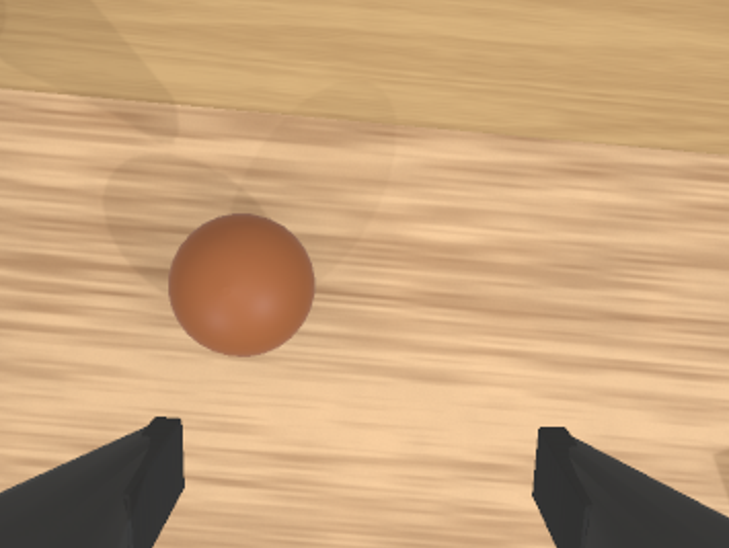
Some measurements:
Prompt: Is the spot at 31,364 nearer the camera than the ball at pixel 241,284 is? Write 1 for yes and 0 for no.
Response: 0

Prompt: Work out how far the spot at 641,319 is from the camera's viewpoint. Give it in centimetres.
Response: 27.2 centimetres

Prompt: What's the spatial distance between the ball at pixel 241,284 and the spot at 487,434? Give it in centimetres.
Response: 13.5 centimetres

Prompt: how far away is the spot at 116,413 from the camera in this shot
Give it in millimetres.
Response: 276 millimetres

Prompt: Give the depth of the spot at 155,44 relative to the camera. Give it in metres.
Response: 0.268 metres

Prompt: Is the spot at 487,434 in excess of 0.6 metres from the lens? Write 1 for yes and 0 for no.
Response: 0

